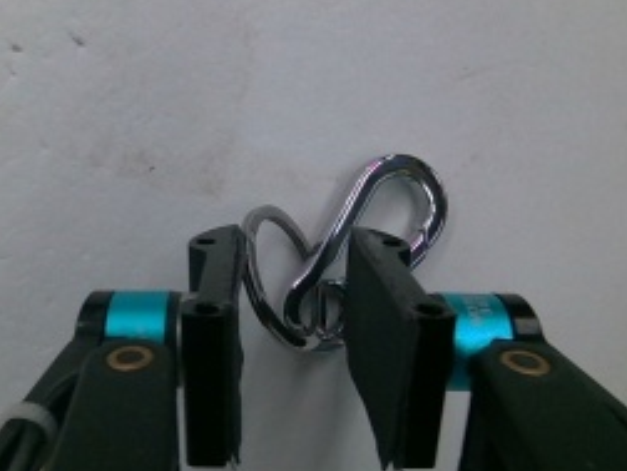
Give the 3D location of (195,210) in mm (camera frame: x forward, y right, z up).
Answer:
(118, -26, 6)

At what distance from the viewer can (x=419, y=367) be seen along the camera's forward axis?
2.91 inches

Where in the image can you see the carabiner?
(371, 228)

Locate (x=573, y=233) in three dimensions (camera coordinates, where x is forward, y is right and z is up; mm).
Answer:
(140, 62, 0)

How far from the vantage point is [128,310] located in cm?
7.8

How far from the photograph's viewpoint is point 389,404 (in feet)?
0.259

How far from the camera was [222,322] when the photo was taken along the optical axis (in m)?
0.070

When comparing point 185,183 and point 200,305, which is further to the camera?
point 185,183

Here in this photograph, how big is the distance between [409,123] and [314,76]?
2.5 cm

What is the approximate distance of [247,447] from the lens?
116 millimetres

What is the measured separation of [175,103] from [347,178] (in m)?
0.043

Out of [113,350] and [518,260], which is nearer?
[113,350]

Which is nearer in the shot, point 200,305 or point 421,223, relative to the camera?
point 200,305

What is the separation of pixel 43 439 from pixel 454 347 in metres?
0.053

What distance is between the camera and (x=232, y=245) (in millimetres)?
91

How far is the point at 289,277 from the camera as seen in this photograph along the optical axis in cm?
10.8

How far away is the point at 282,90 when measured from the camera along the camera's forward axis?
0.126 m

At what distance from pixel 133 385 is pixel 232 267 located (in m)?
0.025
